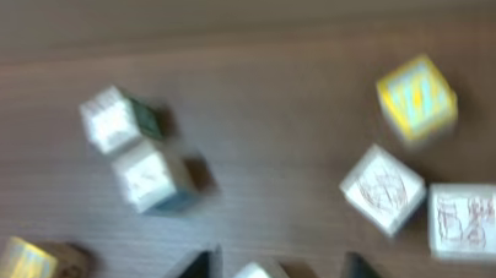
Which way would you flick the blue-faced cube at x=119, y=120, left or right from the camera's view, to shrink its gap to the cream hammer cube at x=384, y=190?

right

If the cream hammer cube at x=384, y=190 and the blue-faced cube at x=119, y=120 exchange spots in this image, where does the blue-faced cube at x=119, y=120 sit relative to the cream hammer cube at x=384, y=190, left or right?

right

